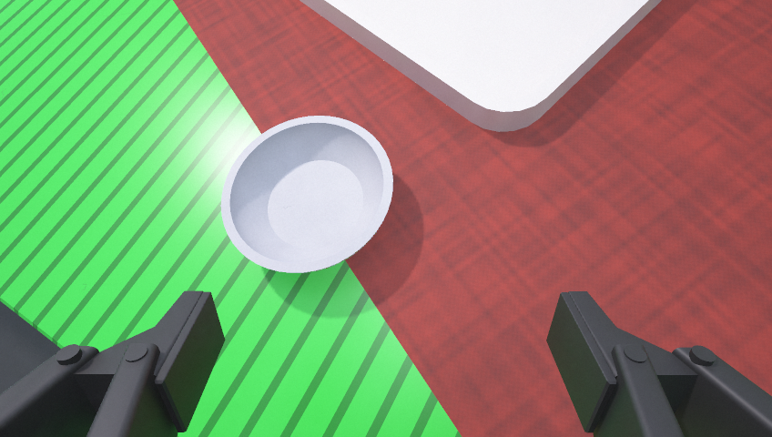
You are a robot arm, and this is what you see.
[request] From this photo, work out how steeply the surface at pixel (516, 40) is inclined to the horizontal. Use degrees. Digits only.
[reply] 0
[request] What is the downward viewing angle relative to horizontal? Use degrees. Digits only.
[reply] 65
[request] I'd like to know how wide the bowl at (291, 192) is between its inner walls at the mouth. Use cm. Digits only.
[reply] 7.3
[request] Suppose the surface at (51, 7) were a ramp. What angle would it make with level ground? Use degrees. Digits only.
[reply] 0
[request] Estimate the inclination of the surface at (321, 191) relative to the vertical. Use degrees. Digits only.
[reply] 90
